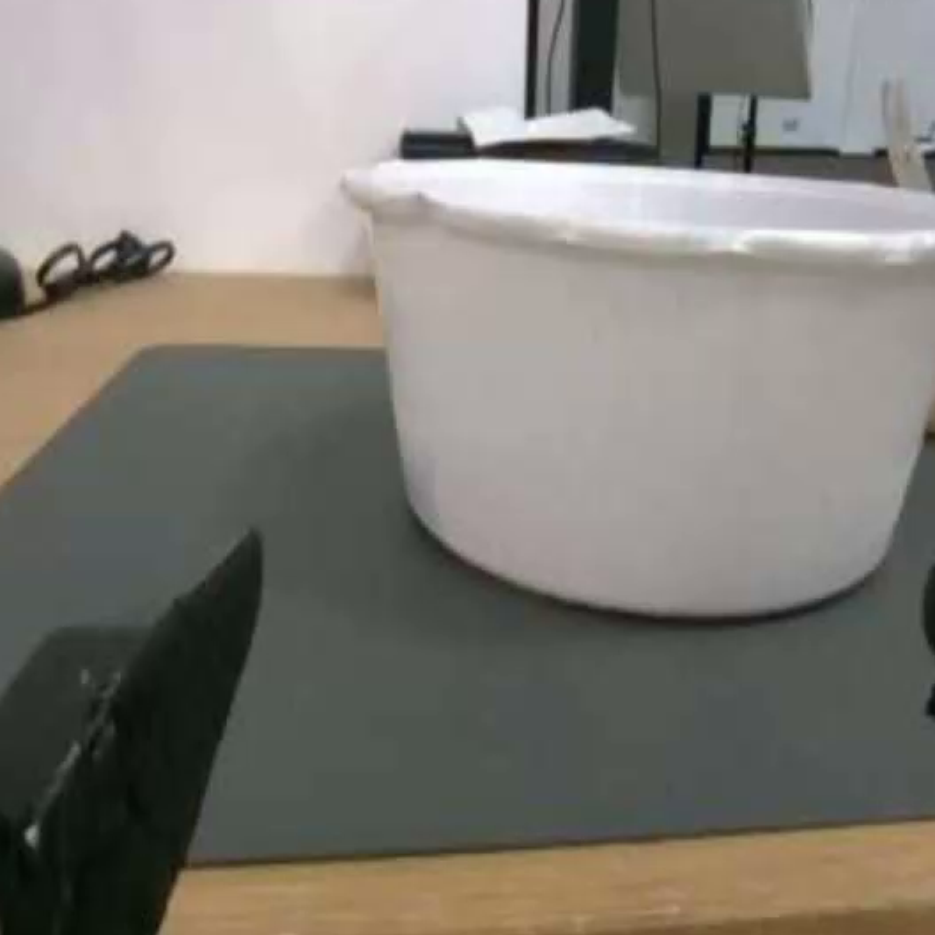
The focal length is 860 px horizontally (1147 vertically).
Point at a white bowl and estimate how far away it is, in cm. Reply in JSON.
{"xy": [666, 392], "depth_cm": 23.9}
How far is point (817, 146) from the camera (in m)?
2.80
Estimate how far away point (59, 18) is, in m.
0.72
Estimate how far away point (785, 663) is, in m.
0.26
